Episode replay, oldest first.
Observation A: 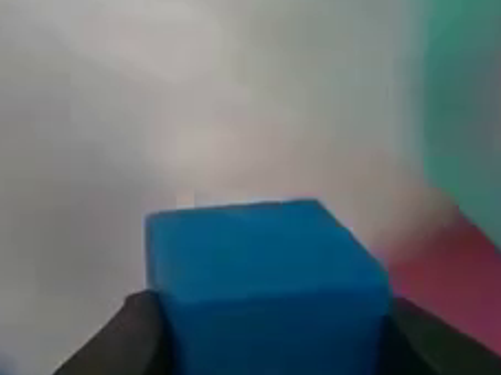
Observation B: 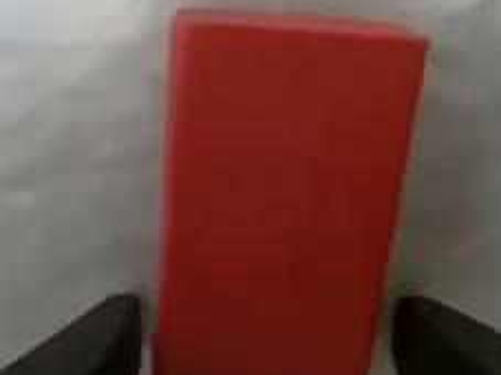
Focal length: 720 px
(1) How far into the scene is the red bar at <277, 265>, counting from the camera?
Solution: 3.7 inches
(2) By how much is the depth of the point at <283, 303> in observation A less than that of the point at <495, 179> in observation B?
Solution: 0.8 inches
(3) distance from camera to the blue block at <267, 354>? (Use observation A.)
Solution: 3.6 inches
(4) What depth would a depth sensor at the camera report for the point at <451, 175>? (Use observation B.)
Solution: 4.4 inches
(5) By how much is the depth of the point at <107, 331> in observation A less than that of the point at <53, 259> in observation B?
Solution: 0.9 inches
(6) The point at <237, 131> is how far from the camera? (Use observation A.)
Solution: 6.0 inches
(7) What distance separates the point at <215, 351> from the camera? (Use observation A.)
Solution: 3.5 inches
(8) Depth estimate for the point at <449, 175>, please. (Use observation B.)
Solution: 4.3 inches
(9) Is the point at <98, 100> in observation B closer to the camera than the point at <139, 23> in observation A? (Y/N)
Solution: Y
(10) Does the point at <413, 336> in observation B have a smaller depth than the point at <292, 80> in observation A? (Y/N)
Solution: Y
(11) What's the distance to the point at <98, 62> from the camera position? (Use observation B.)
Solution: 4.0 inches
